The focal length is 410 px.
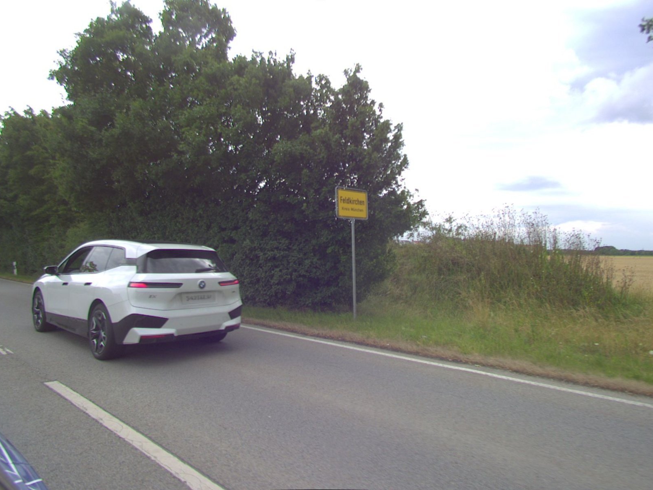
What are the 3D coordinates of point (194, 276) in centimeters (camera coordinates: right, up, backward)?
(-148, -35, -457)

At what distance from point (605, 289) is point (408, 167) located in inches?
314

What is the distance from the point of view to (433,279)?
14.3 metres

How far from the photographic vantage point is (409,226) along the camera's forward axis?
10411 mm

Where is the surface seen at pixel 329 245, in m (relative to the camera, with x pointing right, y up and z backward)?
(0.09, -0.01, -10.39)

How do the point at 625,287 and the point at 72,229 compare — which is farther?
the point at 72,229

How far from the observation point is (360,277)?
10.6 meters

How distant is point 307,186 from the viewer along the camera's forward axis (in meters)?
10.3

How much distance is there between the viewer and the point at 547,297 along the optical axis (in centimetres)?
1165

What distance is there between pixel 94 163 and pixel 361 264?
9.96 m

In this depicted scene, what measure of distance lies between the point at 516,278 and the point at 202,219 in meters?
9.90

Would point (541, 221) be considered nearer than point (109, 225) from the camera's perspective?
Yes

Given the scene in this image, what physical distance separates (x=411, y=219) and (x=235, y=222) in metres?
4.90

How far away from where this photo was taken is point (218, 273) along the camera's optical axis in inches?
184

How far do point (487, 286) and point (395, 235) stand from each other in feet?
12.6

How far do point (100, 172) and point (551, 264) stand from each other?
15.1m

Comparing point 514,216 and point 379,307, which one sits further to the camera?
point 514,216

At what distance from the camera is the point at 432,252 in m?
14.6

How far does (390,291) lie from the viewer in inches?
556

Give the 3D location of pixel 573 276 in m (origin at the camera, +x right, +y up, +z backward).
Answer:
(7.34, -0.91, -12.17)

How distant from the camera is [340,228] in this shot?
34.9 feet

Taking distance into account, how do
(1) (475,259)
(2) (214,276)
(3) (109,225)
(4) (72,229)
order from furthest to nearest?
(4) (72,229), (3) (109,225), (1) (475,259), (2) (214,276)

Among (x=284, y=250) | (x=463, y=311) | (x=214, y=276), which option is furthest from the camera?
(x=463, y=311)
